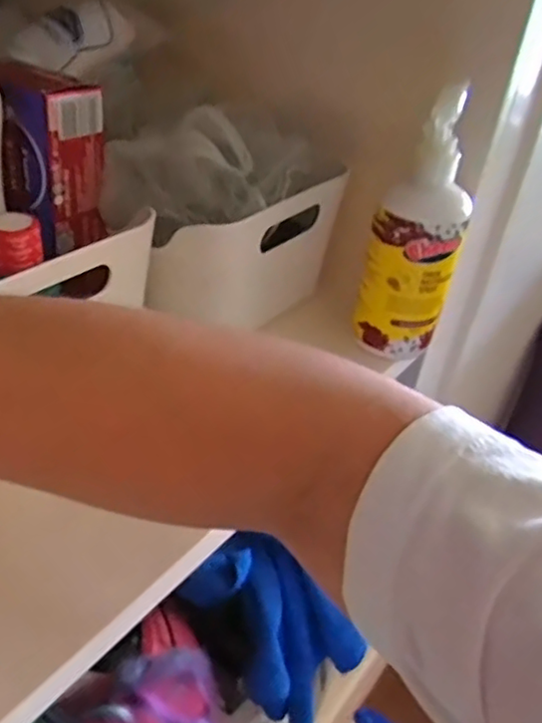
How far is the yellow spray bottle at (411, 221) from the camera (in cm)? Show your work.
Opposite edges: (464, 83), (381, 357)
Real span ≈ 18.3 cm
Apparent span = √((464 - 381)² + (357 - 83)²) = 286 px
Focal length ≈ 660 px
Distance = focal length × real span / apparent span = 660 × 18.3 / 286 = 42.2 cm
